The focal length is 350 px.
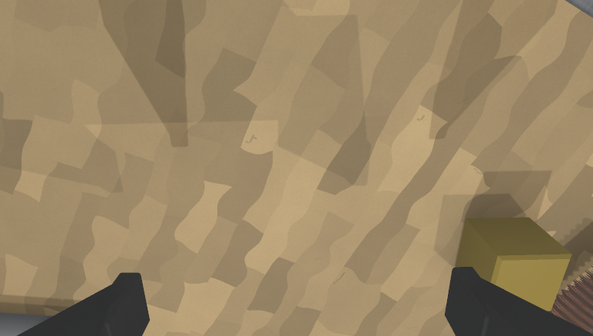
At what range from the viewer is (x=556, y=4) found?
11.6 cm

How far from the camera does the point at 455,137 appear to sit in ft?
0.440

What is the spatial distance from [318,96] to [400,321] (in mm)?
118

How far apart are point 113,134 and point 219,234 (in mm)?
57

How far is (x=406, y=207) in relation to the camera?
14.6cm

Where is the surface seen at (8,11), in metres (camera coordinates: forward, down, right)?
(0.113, -0.050, -0.093)

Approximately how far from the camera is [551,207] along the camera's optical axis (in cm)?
14.8

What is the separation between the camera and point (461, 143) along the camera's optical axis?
0.444ft

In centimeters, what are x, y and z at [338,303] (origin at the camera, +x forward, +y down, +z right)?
(16.7, 6.4, 2.0)

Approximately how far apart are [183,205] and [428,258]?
10.8 centimetres

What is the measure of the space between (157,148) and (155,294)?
0.238 ft

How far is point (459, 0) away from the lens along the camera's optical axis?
0.115 m

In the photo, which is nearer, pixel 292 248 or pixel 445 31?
pixel 445 31

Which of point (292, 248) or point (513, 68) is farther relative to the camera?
point (292, 248)

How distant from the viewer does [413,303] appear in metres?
0.168

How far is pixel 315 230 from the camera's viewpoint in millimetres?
150
